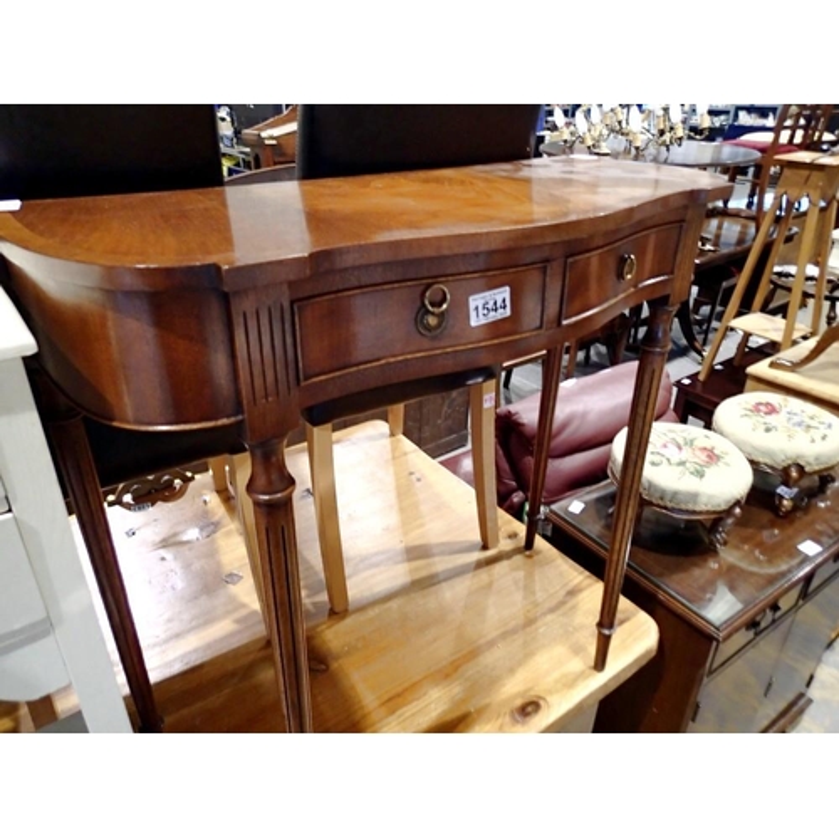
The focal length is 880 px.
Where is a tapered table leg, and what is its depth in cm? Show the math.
Pixel: (631, 469)
Edge pixels: (598, 670), (661, 301)
Apparent size = √((661 − 598)² + (670 − 301)²) = 374 px
Physical size ≈ 55.8 cm
Distance from the camera = focal length × physical size ÷ apparent size = 880 × 55.8 ÷ 374 = 131.3 cm
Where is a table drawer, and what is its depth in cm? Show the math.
Pixel: (401, 311)
Edge pixels: (297, 341), (542, 294)
Apparent size = √((542 − 297)² + (341 − 294)²) = 249 px
Physical size ≈ 27.6 cm
Distance from the camera = focal length × physical size ÷ apparent size = 880 × 27.6 ÷ 249 = 97.5 cm
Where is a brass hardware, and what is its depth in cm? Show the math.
Pixel: (433, 311)
Edge pixels: (427, 336), (440, 286)
Apparent size = √((440 − 427)² + (336 − 286)²) = 52 px
Physical size ≈ 5.8 cm
Distance from the camera = focal length × physical size ÷ apparent size = 880 × 5.8 ÷ 52 = 98.2 cm
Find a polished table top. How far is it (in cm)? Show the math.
Pixel: (675, 155)
Edge pixels: (541, 150), (759, 156)
Apparent size = √((759 − 541)² + (156 − 150)²) = 218 px
Physical size ≈ 92.5 cm
Distance from the camera = focal length × physical size ÷ apparent size = 880 × 92.5 ÷ 218 = 373.4 cm
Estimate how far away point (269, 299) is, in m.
0.890
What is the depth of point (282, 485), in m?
0.957
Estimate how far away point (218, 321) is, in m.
0.883
